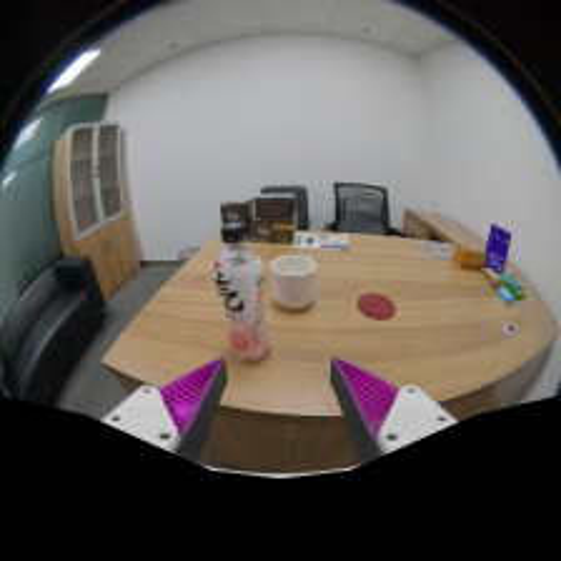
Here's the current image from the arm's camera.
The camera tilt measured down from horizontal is 31 deg.
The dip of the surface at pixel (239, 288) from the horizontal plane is 86 deg.
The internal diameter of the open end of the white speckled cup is 3 inches.
